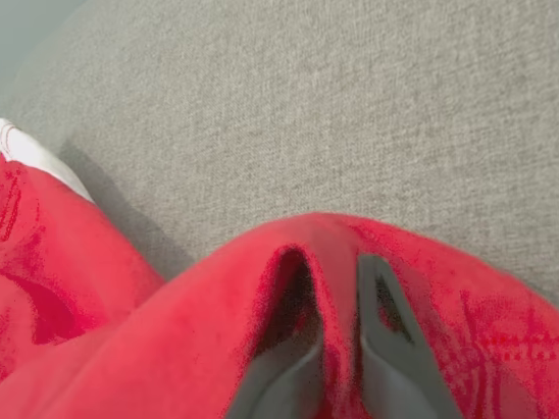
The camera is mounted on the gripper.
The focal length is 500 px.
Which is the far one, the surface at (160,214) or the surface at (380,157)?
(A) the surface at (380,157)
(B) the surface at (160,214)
B
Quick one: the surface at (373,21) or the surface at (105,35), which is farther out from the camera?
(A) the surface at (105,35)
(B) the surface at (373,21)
A
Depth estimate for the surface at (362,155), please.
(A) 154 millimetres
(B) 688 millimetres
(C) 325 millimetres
A
